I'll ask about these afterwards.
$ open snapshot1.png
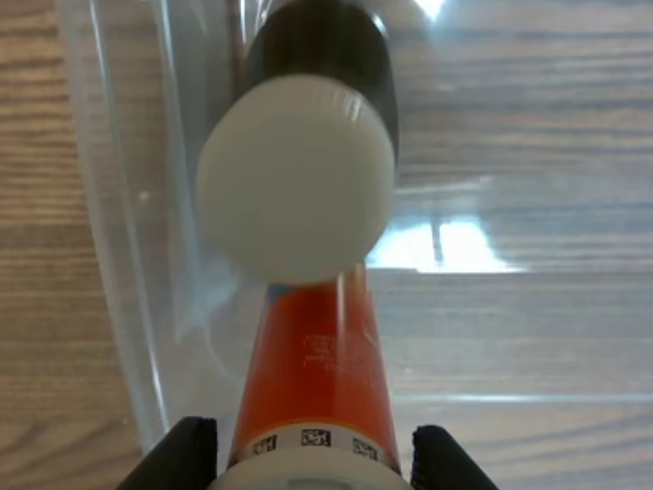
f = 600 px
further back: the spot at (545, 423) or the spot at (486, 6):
the spot at (545, 423)
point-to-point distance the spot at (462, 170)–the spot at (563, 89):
4.0 cm
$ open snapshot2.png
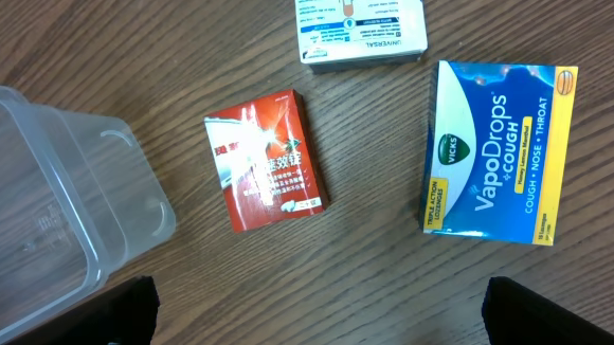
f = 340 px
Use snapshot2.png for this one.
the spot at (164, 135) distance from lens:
28.8 cm
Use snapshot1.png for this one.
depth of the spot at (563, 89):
19.2 cm
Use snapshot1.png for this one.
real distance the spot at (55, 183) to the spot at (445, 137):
13.7 cm
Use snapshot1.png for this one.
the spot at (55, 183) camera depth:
20.9 cm
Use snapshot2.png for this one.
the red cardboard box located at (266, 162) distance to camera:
23.8 cm
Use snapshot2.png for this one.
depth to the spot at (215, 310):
29.4 cm
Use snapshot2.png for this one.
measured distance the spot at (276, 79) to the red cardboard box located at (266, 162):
6.9 cm
